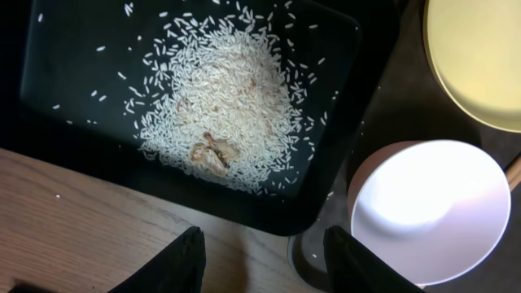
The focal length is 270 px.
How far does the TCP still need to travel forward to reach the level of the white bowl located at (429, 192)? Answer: 5.1 inches in the pointing direction.
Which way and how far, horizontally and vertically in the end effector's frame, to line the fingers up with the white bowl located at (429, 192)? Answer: Shift 6.1 inches to the right and 2.8 inches down.
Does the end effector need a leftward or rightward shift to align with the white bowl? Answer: Should be right.
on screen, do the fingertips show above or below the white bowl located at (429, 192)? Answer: In the image, the fingertips are below the white bowl located at (429, 192).
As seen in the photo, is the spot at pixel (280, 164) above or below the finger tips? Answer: In the photo, the spot at pixel (280, 164) is above the finger tips.
